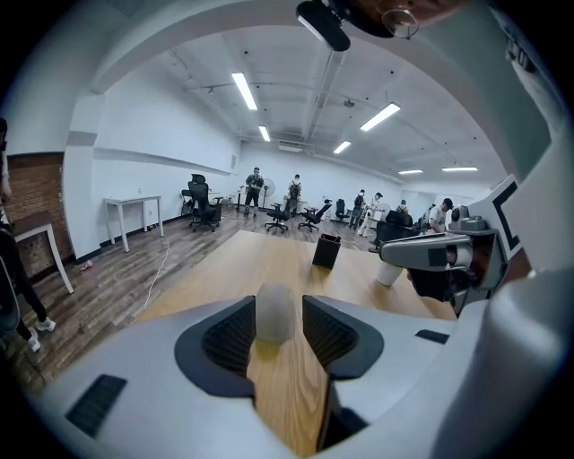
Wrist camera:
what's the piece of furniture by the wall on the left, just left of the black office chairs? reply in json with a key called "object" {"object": "white table"}
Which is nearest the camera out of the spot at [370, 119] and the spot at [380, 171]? The spot at [370, 119].
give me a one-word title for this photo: workspace
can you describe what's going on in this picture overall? it's a wide fisheye view from a robot gripper over a light wooden table, with a pale rounded object between its dark jaws. behind it is a big white room with a wood-look floor, office chairs and long ceiling lights. several people are standing around in the background.
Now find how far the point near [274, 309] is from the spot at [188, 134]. 13.0 feet.
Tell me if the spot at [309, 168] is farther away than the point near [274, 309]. Yes.
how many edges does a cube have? twelve edges
